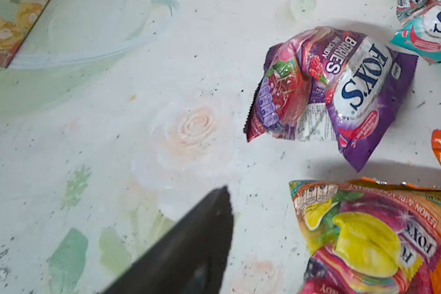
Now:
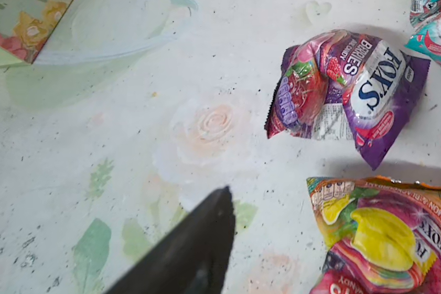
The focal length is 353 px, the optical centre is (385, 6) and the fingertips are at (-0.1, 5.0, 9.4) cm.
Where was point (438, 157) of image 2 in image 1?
[426, 156]
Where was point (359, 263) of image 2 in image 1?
[341, 271]
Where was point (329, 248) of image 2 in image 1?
[311, 254]
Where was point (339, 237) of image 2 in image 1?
[321, 243]
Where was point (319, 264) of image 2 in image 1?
[302, 271]
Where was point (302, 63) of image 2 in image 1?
[283, 62]
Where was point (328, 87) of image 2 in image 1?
[311, 87]
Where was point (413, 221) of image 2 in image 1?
[399, 225]
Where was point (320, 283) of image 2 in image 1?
[302, 292]
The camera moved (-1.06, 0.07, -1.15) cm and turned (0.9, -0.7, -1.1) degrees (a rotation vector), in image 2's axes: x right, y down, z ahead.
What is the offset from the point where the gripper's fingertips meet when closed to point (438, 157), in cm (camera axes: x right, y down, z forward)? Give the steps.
Same point in image 1: (426, 156)
Lens distortion: small
Without the rotation = (426, 156) rotated by (-0.9, 0.7, 1.1) degrees = (428, 164)
Parallax in x = 428 - 438 = -10 px
Pixels from centre = 428 - 385 = 43 px
Depth = (focal length * move right - pixels from centre * move ahead) / parallax = (353 * (-1.06) - 43 * (-1.15)) / (-10) = (-374.18 - (-49.45)) / (-10) = -324.73 / (-10) = 32.5 cm
Right of the camera: about 4.9 cm
Down from the camera: about 13.0 cm
Offset = (right, down, depth) - fingertips = (4.9, 13.0, 32.5) - (-0.1, 5.0, 9.4) = (5.0, 8.0, 23.1) cm
Is that point where the fingertips would close? no
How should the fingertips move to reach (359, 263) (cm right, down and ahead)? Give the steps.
Same point in image 1: (341, 271)
Lens distortion: small
Without the rotation = (341, 271) rotated by (-0.9, 0.7, 1.1) degrees = (340, 278)
Parallax in x = 340 - 359 = -19 px
Pixels from centre = 340 - 385 = -45 px
Depth = (focal length * move right - pixels from centre * move ahead) / parallax = (353 * (-1.06) - (-45) * (-1.15)) / (-19) = (-374.18 - 51.75) / (-19) = -425.93 / (-19) = 22.4 cm
Right of the camera: about -1.7 cm
Down from the camera: about 15.2 cm
Offset = (right, down, depth) - fingertips = (-1.7, 15.2, 22.4) - (-0.1, 5.0, 9.4) = (-1.6, 10.2, 13.0) cm
Is that point where the fingertips would close? no
